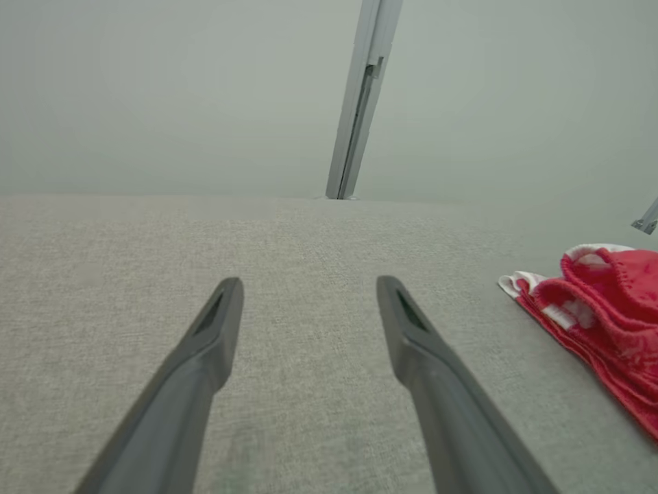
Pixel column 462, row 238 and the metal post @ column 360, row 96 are 40.2cm apart.
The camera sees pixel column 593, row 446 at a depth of 16.5cm.
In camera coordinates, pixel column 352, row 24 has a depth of 55.4cm.
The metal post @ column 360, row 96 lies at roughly 63.2cm from the camera.
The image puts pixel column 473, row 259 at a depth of 30.5cm.
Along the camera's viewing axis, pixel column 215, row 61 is 52.5cm out.
